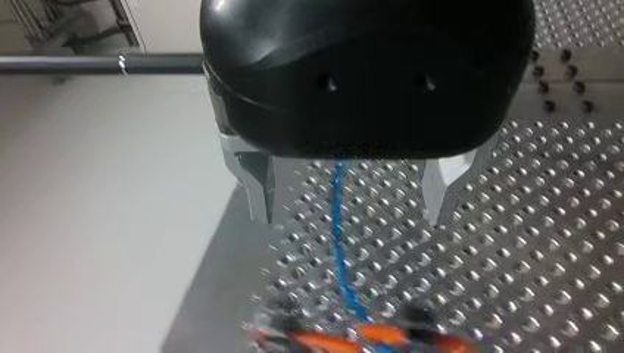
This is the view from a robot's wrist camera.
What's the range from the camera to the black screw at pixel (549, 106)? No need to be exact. The black screw at pixel (549, 106) sits 39 centimeters from the camera.
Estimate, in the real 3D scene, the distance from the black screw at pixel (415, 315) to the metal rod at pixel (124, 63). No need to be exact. The distance from the black screw at pixel (415, 315) to the metal rod at pixel (124, 63) is 54 centimeters.
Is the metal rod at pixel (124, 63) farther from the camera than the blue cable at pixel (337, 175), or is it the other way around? Of the metal rod at pixel (124, 63) and the blue cable at pixel (337, 175), the one sitting further away is the metal rod.
